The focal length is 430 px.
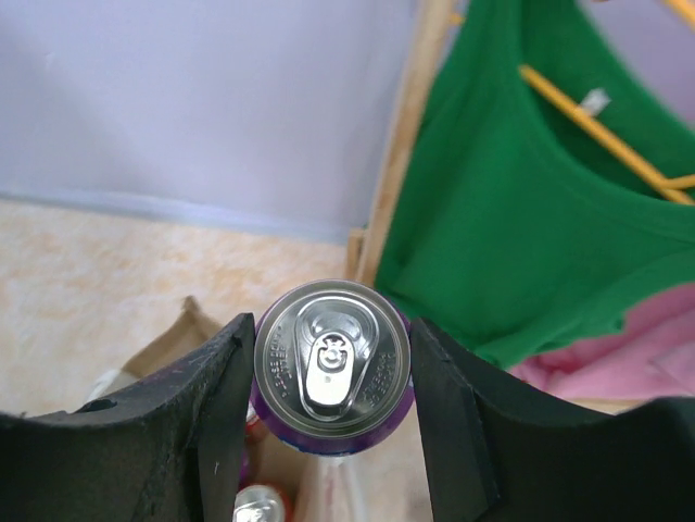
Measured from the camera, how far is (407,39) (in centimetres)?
46.7

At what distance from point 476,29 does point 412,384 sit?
1.000 ft

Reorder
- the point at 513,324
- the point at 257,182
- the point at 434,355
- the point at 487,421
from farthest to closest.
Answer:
the point at 257,182 → the point at 513,324 → the point at 434,355 → the point at 487,421

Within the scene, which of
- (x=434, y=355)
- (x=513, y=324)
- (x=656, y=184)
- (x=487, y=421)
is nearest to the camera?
(x=487, y=421)

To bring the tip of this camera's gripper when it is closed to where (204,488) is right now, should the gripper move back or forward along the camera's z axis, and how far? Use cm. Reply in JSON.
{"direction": "back", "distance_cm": 6.3}

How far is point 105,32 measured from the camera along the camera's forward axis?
48.8 centimetres

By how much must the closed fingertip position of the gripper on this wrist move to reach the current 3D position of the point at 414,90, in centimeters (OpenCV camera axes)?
(5.3, -14.8, 16.3)

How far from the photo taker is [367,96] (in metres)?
0.530

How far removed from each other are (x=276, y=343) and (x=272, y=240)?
0.575 m

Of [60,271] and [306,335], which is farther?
[60,271]

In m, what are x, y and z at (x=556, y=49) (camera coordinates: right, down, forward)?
(0.151, -0.155, 0.304)

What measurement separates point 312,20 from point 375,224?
0.767ft

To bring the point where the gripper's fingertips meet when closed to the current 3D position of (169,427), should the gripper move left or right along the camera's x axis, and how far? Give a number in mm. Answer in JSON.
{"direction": "left", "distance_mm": 25}

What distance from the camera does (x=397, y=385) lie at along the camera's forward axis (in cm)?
14.5

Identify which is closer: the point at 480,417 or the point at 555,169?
the point at 480,417

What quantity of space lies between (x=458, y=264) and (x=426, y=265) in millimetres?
57

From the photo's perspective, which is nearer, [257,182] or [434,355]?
[434,355]

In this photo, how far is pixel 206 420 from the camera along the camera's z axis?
8.7 cm

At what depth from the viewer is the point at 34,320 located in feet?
1.941

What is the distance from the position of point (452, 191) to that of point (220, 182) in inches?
15.51

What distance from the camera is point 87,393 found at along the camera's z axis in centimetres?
54.7

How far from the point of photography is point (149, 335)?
1.960 feet

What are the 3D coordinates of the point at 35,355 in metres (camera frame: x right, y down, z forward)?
(-0.420, 0.122, 0.566)

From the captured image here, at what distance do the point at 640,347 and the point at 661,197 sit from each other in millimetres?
213

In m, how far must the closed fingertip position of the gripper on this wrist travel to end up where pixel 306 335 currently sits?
0.012

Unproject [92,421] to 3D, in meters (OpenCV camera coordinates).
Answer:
(-0.038, 0.023, 0.063)

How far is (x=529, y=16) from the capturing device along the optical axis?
1.008 feet
